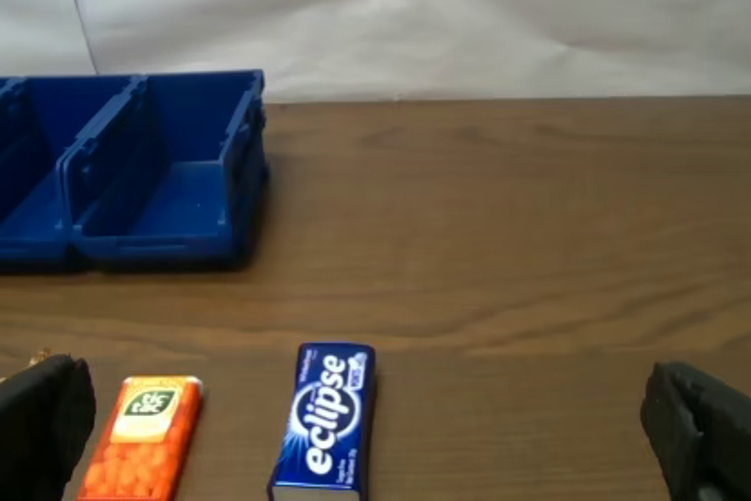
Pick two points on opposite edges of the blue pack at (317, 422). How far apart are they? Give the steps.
Actual size ≈ 3.5 cm
Edge pixels: (289, 420), (368, 426)
Apparent size = √((368 - 289)² + (426 - 420)²) = 79 px
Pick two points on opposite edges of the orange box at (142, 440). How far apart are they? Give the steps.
Actual size ≈ 3.8 cm
Edge pixels: (107, 428), (186, 455)
Apparent size = √((186 - 107)² + (455 - 428)²) = 83 px
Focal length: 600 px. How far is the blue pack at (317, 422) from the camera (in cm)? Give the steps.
Distance from the camera = focal length · actual size / apparent size = 600 · 3.5 / 79 = 26.6 cm
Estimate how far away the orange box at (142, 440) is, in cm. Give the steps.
Distance from the camera = focal length · actual size / apparent size = 600 · 3.8 / 83 = 27.5 cm
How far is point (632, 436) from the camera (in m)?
0.278
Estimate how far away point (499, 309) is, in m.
0.353
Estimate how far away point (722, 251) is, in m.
0.395
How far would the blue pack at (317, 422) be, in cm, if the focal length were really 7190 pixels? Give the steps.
Distance from the camera = focal length · actual size / apparent size = 7190 · 3.5 / 79 = 318.5 cm
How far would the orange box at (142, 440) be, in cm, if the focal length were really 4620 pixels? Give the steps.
Distance from the camera = focal length · actual size / apparent size = 4620 · 3.8 / 83 = 211.5 cm
